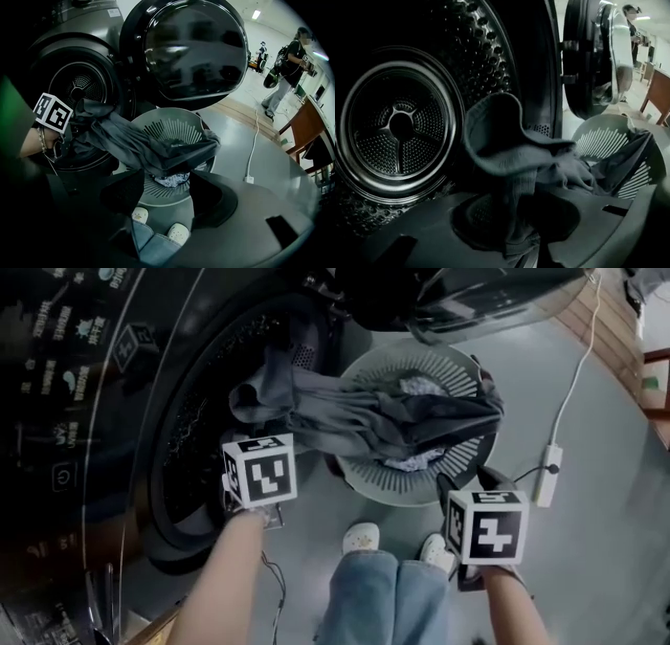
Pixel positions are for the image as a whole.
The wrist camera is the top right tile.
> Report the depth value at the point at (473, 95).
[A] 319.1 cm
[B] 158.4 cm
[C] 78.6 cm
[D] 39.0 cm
D
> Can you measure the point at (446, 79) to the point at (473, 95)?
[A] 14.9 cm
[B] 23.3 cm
A
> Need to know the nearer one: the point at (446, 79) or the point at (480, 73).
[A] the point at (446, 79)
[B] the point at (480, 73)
B
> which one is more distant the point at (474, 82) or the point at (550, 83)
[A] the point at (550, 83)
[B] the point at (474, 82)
B
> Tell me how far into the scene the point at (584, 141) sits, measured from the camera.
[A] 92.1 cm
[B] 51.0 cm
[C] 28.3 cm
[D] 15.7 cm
C
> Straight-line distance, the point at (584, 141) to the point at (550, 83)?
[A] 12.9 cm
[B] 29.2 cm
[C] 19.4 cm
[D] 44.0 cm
B
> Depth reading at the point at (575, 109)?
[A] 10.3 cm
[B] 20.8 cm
B
